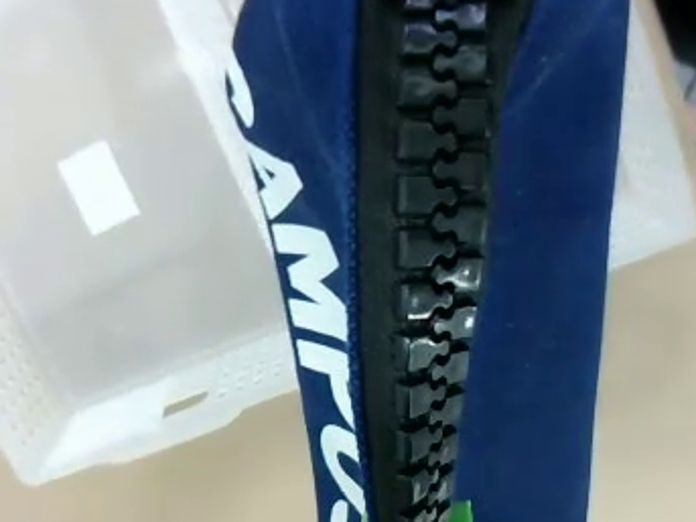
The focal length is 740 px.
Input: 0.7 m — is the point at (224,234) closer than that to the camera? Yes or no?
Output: yes
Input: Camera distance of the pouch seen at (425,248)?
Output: 0.098 m
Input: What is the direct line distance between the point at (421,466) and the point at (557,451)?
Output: 0.047 m
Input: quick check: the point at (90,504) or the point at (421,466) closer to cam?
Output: the point at (421,466)
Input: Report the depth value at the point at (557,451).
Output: 0.140 m
